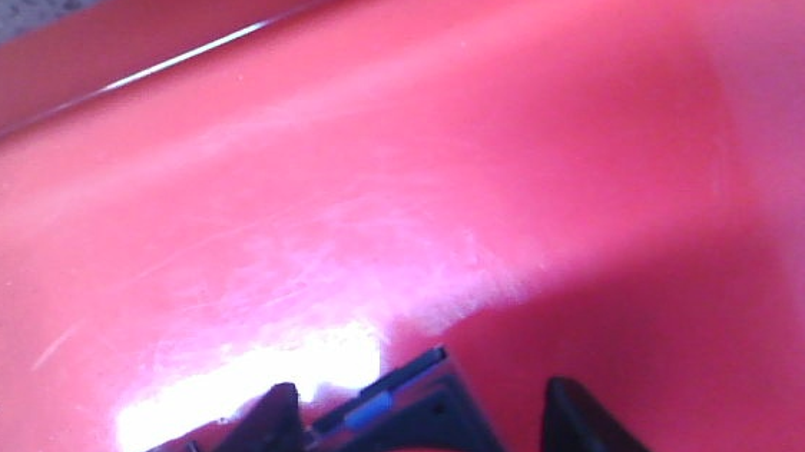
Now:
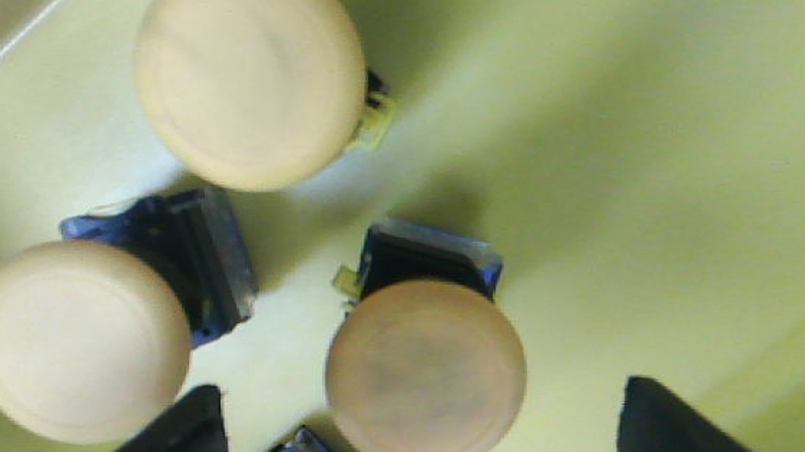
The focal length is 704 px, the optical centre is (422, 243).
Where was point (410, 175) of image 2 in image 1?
out of view
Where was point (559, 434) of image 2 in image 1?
out of view
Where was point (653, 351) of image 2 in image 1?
out of view
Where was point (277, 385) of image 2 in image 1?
out of view
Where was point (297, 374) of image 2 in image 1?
out of view
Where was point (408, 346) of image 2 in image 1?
out of view
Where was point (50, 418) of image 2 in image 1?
out of view
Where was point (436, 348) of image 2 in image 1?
out of view
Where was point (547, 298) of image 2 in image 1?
out of view
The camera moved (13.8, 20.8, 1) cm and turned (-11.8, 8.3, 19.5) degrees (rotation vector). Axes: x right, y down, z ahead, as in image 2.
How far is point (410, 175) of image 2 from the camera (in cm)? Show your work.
Same point in image 1: out of view, so can't triangulate
Depth: about 19.9 cm
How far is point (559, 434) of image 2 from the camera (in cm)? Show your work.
Same point in image 1: out of view, so can't triangulate
Depth: about 21.6 cm
